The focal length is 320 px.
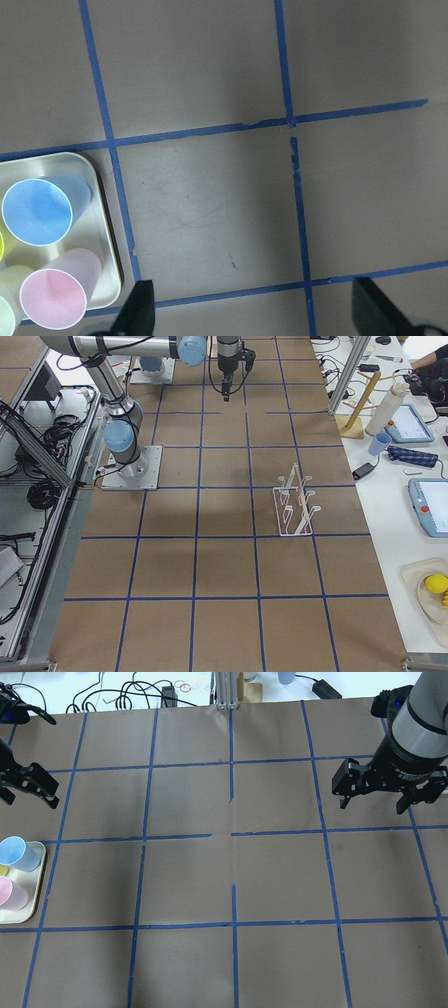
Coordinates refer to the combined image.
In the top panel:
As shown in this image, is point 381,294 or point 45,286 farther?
point 45,286

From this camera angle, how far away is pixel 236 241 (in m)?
0.459

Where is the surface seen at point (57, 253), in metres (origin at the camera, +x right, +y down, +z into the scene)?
(-0.234, 0.116, 0.450)

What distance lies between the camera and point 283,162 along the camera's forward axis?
441 mm

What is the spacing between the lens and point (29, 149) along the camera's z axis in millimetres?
428

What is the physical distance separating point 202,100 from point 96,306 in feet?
1.061

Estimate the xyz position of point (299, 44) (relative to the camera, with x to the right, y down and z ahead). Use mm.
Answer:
(95, -160, 416)

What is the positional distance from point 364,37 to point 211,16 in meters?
0.198

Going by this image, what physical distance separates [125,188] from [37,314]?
0.176 m

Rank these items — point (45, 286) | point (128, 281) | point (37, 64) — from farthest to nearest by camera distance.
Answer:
point (128, 281), point (37, 64), point (45, 286)

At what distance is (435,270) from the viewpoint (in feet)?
1.567

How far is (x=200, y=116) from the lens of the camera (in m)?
0.427

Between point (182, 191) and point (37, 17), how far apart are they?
0.282m

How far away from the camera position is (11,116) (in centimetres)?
41.9

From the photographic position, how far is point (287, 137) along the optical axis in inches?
17.15

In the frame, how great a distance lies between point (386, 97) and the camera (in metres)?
0.431

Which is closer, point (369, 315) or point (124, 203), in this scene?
point (369, 315)
